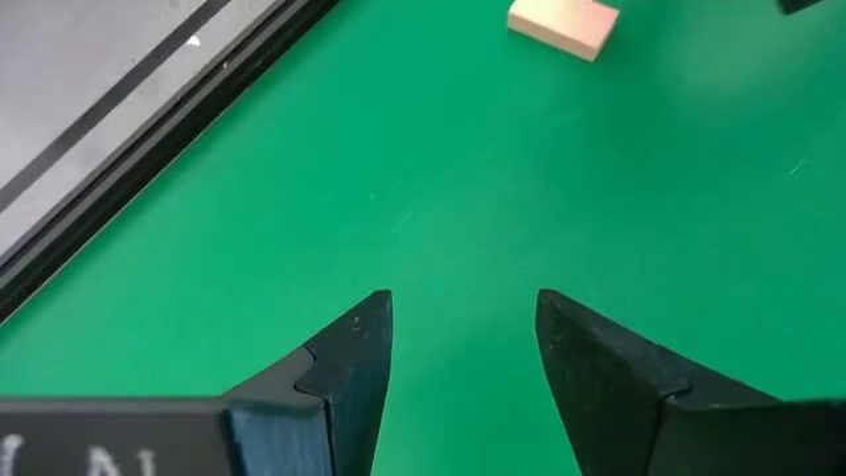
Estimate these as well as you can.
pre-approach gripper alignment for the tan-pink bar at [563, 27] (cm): right by 7; up by 9
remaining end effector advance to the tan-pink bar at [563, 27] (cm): 20
